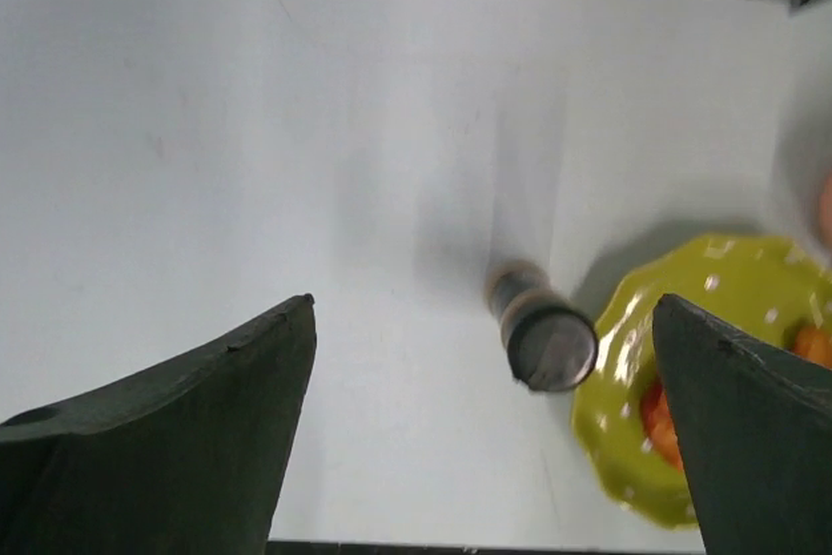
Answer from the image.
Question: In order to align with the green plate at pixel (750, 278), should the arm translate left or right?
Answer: Right.

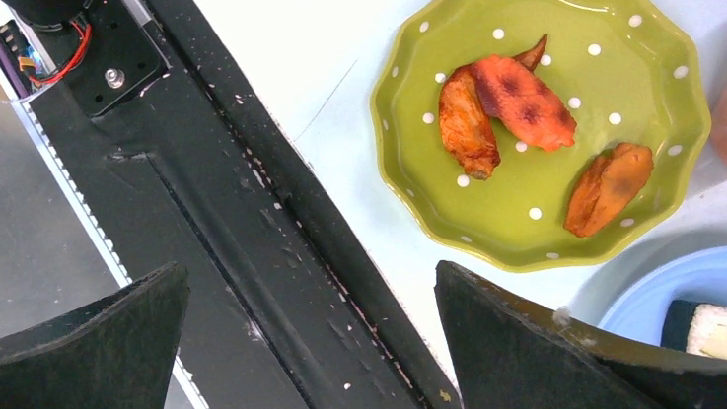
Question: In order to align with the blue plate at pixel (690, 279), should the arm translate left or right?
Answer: Right.

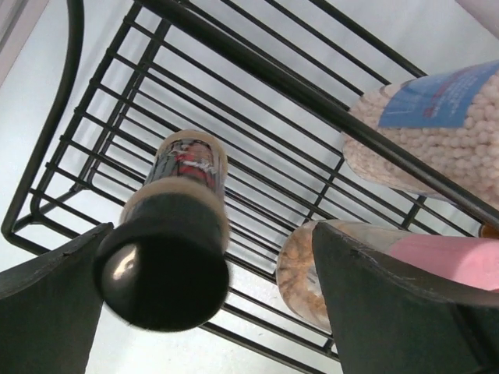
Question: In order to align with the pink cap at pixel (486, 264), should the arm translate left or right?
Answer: Right.

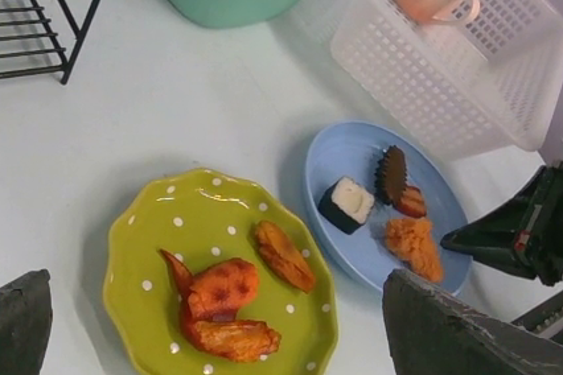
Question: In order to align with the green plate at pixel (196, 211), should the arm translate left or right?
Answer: Left.

